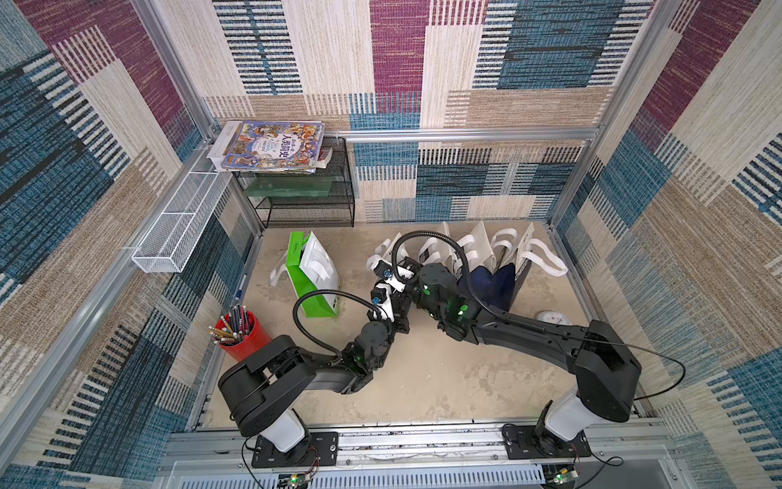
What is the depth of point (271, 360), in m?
0.49
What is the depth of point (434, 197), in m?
1.19
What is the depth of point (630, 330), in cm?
88.6
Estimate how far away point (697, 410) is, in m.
0.69
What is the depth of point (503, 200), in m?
1.21
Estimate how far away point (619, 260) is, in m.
0.92
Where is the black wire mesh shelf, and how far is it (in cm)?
(325, 196), 96.3 cm
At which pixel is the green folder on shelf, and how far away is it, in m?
(276, 186), 1.000 m
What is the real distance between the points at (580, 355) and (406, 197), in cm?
85.0
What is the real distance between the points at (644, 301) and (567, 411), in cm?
47.2
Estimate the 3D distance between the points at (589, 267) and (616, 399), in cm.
73.9
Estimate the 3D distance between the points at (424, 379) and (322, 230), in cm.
67.2
